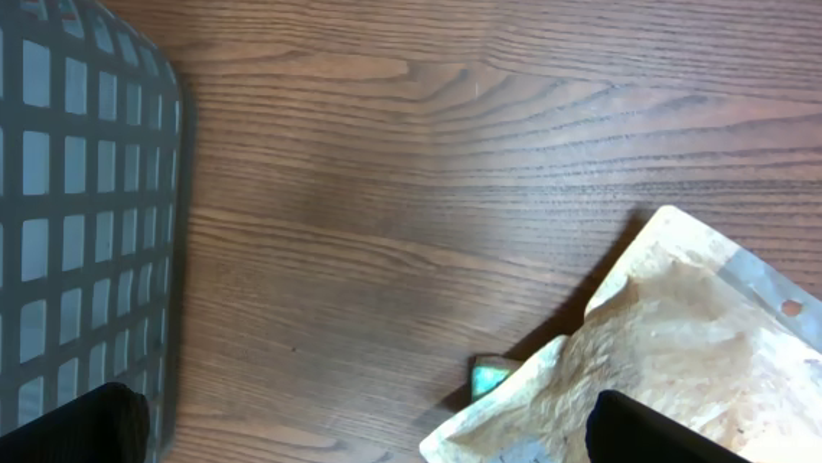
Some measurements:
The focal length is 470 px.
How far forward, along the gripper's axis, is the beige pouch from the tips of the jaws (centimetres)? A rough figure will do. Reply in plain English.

It's 12 centimeters.

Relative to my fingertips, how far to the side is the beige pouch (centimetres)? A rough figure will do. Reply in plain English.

Estimate: 17 centimeters right.

